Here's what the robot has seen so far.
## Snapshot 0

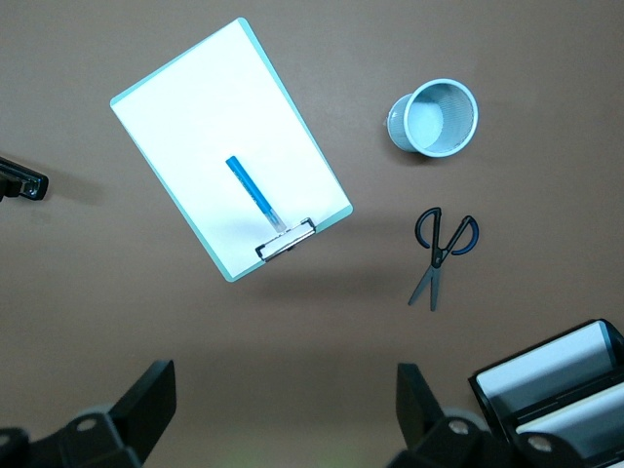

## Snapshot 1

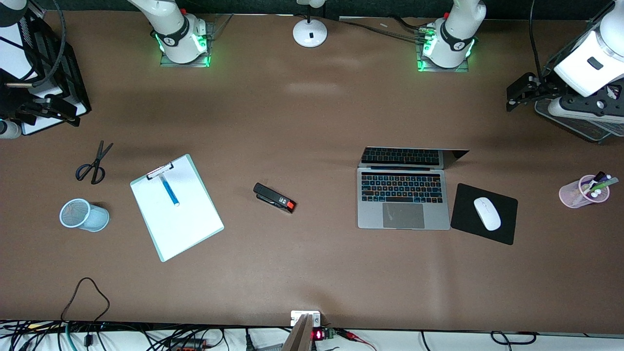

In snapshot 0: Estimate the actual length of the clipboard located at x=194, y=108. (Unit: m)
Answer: 0.309 m
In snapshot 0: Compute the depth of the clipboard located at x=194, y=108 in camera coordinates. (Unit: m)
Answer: 0.527 m
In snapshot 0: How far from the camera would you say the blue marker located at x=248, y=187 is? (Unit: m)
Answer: 0.538 m
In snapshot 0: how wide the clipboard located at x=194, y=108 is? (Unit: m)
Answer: 0.220 m
